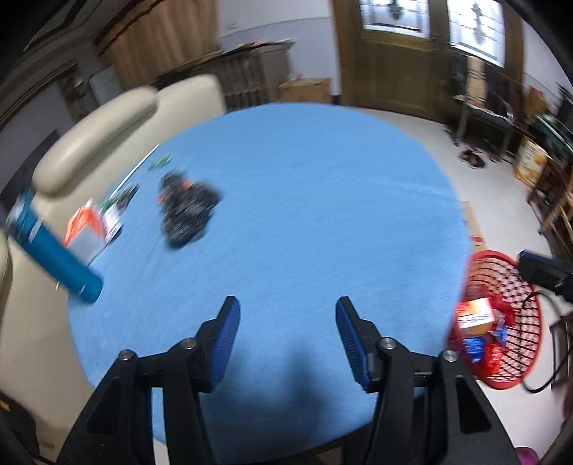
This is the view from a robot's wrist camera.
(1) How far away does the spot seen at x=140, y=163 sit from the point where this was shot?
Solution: 56.5 cm, roughly.
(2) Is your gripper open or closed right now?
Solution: Open.
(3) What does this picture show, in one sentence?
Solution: It shows a robot gripper over a mostly clear blue tabletop, with a few items along the left side and a red basket of things on the floor to the right.
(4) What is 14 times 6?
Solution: 84.
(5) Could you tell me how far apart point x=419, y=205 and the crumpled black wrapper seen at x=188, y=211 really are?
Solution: The distance is about 34.4 cm.
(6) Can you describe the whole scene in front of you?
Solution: I'm looking down a long table with a blue surface in an indoor room, with my two black fingers at the bottom of the view. A crumpled black item lies toward the far left of the table, and a blue cylinder and an orange-and-white item are near its left edge, beside cream-coloured upholstered seating. On the right, a red basket holding several items sits on the pale floor, and there is wooden furniture in the background.
